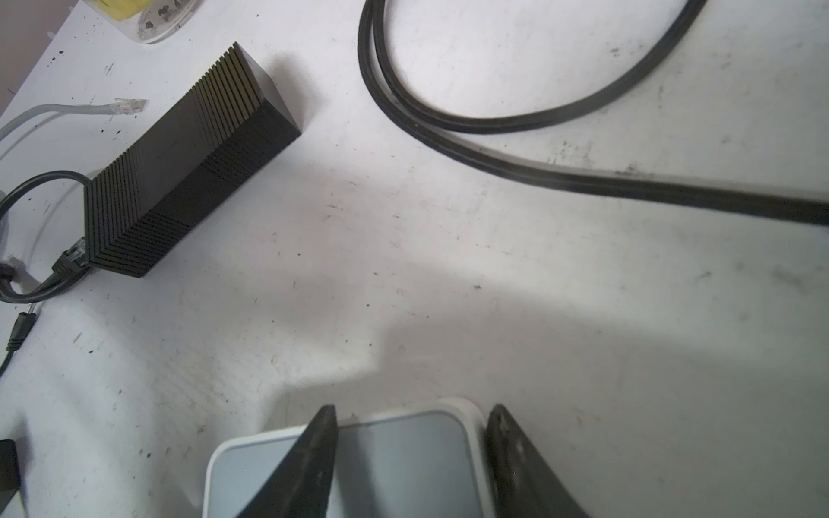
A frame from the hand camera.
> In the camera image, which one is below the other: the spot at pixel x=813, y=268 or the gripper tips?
the gripper tips
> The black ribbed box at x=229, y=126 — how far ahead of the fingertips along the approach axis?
11.2 cm
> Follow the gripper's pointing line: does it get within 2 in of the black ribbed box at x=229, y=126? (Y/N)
N
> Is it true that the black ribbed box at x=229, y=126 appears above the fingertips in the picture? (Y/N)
Y
